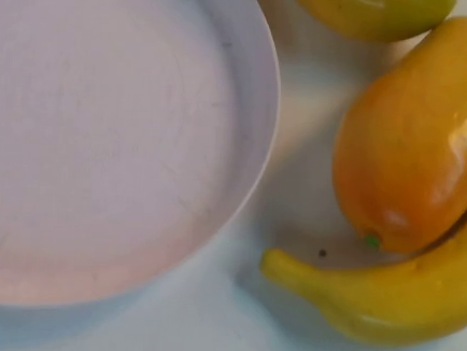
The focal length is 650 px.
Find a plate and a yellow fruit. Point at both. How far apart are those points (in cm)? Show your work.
Plate: at (125, 87), depth ≈ 30.2 cm
Yellow fruit: at (385, 6), depth ≈ 28.8 cm
Offset across the image ≈ 12.3 cm
Depth offset = 30.2 - 28.8 = 1.4 cm
Distance = sqrt(offset across the image^2 + depth offset^2) = sqrt(12.3^2 + 1.4^2) = 12.4 cm
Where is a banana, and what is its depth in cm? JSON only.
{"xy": [424, 297], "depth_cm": 24.8}
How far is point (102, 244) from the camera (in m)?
0.276
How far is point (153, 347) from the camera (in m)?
0.274
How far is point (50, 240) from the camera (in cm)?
27.4
